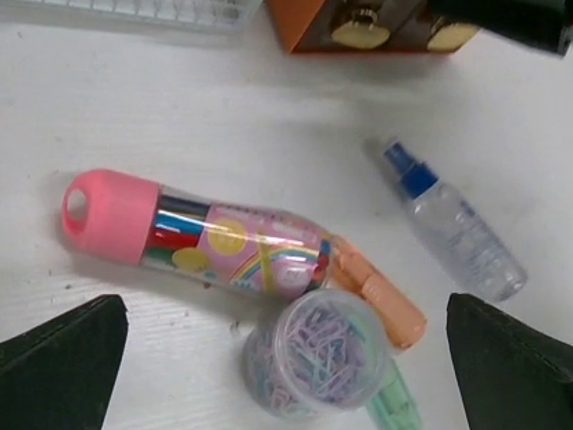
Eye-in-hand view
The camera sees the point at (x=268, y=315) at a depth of 303 millimetres.
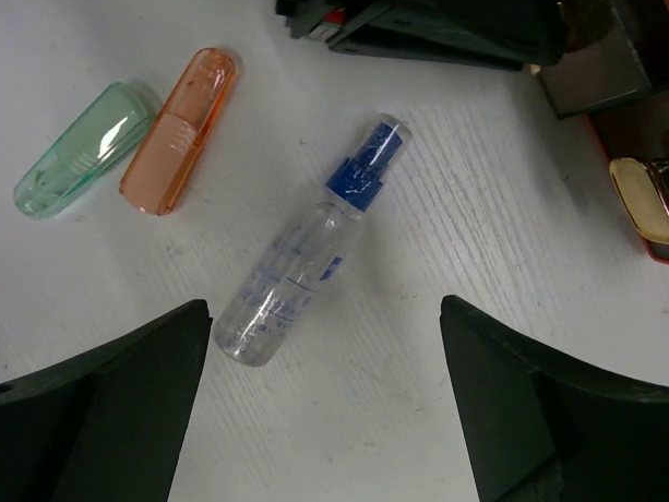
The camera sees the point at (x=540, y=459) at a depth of 76 millimetres.
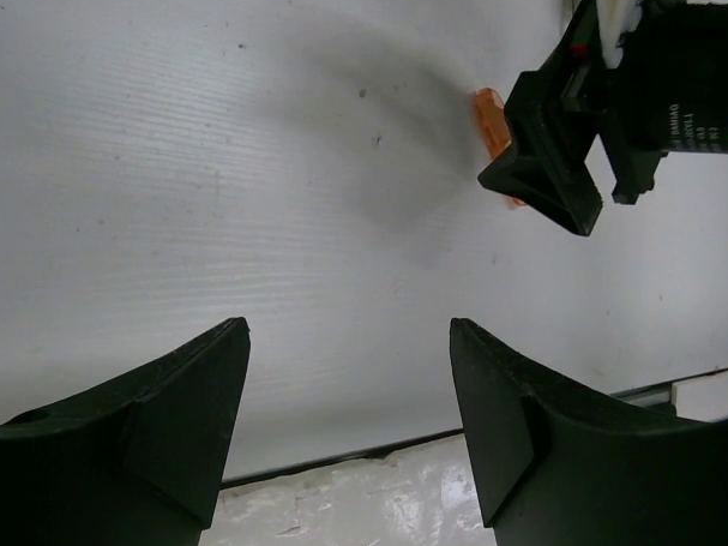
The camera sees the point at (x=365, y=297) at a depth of 272 millimetres.
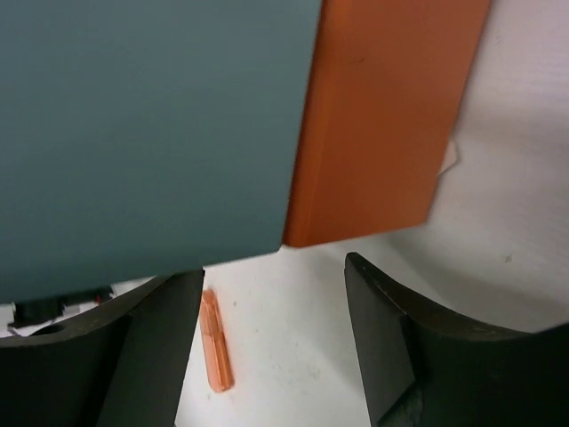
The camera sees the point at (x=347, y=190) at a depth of 103 millimetres.
